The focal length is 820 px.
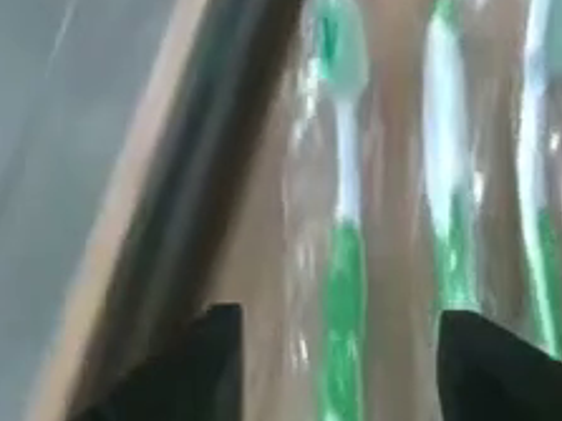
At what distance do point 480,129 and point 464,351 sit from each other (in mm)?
125

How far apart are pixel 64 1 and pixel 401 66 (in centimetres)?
122.7

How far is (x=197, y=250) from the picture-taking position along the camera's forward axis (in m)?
0.230

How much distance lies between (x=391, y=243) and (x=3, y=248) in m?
1.133

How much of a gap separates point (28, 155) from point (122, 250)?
1116mm

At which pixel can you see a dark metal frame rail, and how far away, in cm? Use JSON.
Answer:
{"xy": [215, 84], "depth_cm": 23.2}

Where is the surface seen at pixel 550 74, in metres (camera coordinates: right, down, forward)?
(0.069, -0.035, 0.208)

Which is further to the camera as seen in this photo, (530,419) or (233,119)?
(233,119)

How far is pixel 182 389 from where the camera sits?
0.079 metres

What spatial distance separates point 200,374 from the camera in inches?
3.27

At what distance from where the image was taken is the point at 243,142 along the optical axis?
0.234 m

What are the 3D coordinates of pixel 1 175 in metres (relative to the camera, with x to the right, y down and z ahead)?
(-0.443, -0.056, 1.287)

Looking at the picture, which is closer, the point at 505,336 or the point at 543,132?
the point at 505,336

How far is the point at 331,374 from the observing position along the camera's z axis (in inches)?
8.01

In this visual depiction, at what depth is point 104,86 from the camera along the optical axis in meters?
1.260

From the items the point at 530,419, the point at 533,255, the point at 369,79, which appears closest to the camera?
the point at 530,419

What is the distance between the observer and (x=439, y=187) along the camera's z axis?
0.679ft

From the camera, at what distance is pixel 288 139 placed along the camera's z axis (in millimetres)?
228
